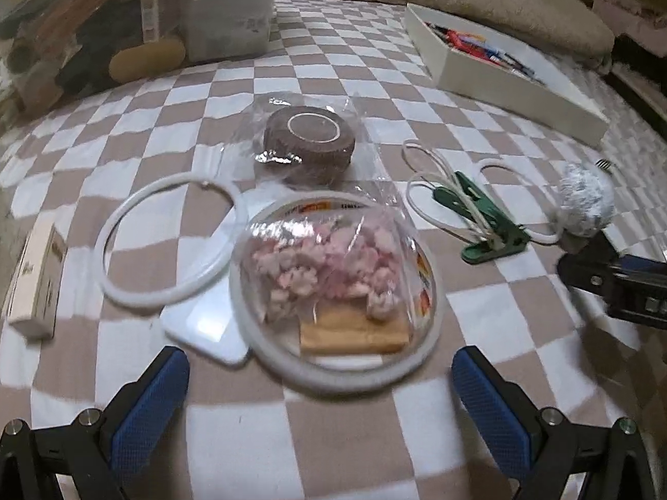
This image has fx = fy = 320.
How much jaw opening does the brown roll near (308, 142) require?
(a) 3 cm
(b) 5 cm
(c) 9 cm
b
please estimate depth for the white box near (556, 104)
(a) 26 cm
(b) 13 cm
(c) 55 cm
a
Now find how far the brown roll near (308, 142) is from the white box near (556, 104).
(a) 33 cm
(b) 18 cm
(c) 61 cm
a
